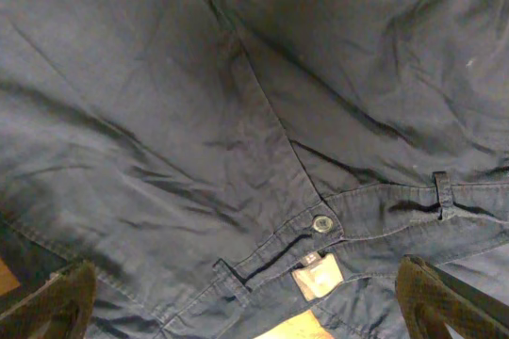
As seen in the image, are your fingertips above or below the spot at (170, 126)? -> below
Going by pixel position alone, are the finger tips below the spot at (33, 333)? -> no
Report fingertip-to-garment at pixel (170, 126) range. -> 21.5 centimetres
